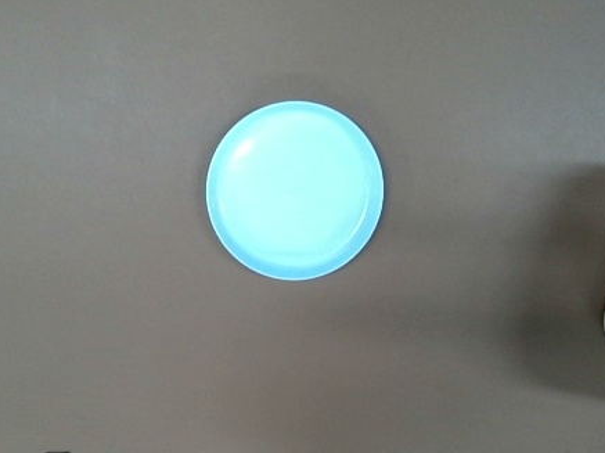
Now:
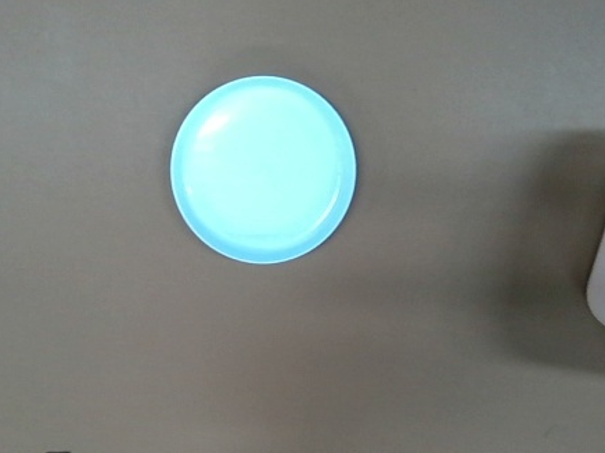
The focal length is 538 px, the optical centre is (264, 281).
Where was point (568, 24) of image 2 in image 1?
[590, 63]
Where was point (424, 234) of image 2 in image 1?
[446, 258]
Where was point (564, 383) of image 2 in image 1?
[579, 409]
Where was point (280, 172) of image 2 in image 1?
[310, 193]
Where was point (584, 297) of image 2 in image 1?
[602, 324]
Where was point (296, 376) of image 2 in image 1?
[317, 391]
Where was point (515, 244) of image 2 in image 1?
[535, 271]
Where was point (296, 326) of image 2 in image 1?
[319, 342]
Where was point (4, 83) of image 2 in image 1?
[52, 99]
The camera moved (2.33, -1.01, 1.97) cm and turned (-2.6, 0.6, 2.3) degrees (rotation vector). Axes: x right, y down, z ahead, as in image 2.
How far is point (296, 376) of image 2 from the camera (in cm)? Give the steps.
Match in image 1: (317, 391)
Lens distortion: small
Corrected for the turn = (317, 391) rotated by (2.6, -0.6, -2.3) degrees = (315, 364)
Parallax in x = 315 - 296 = 19 px
Pixels from centre = 315 - 264 = 51 px
Depth = (focal length · move right - pixels from centre · move ahead) / parallax = (538 · 2.33 - 51 · 1.97) / 19 = (1253.54 - 100.47) / 19 = 1153.07 / 19 = 60.7 cm
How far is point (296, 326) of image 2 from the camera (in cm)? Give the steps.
Match in image 1: (319, 342)
Lens distortion: small
Corrected for the turn = (319, 342) rotated by (2.6, -0.6, -2.3) degrees = (315, 315)
Parallax in x = 315 - 296 = 19 px
Pixels from centre = 315 - 264 = 51 px
Depth = (focal length · move right - pixels from centre · move ahead) / parallax = (538 · 2.33 - 51 · 1.97) / 19 = (1253.54 - 100.47) / 19 = 1153.07 / 19 = 60.7 cm
